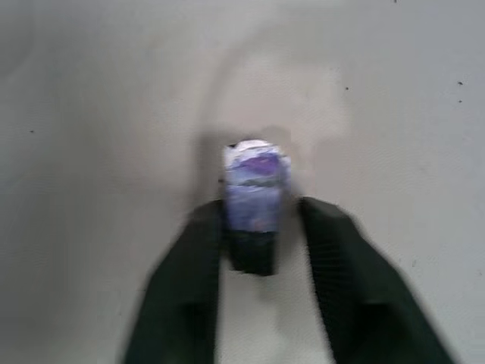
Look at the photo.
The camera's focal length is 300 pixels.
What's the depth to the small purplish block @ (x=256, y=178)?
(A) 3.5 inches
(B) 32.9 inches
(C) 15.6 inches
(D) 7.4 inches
(A) 3.5 inches
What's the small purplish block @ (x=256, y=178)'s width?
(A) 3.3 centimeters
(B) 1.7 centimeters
(B) 1.7 centimeters
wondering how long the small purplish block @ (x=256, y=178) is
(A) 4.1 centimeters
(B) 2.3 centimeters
(A) 4.1 centimeters
